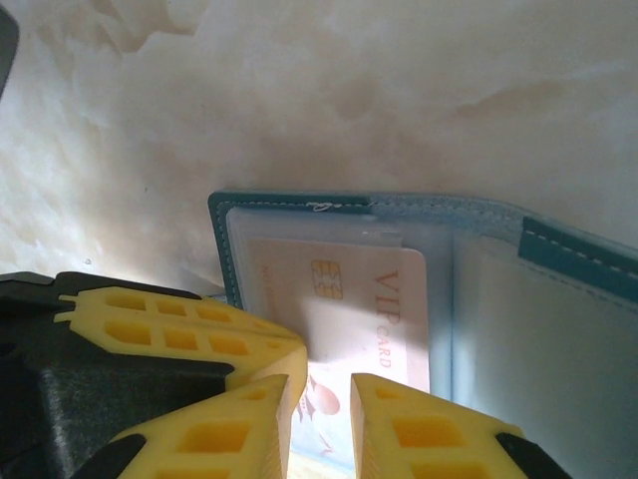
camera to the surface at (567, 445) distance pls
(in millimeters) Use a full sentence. The distance between the lens and the surface at (567, 445) is 99 mm.
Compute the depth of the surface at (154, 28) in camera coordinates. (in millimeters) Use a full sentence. In this image, the depth of the surface at (154, 28) is roughly 121 mm.
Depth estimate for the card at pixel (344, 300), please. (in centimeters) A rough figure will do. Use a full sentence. The depth of the card at pixel (344, 300) is 11 cm.
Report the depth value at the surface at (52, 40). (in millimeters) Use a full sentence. Relative to the camera, the surface at (52, 40) sits at a depth of 146 mm.
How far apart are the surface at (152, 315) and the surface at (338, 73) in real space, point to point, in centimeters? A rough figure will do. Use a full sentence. Taking depth into account, the surface at (152, 315) and the surface at (338, 73) are 8 cm apart.
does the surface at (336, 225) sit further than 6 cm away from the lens yes
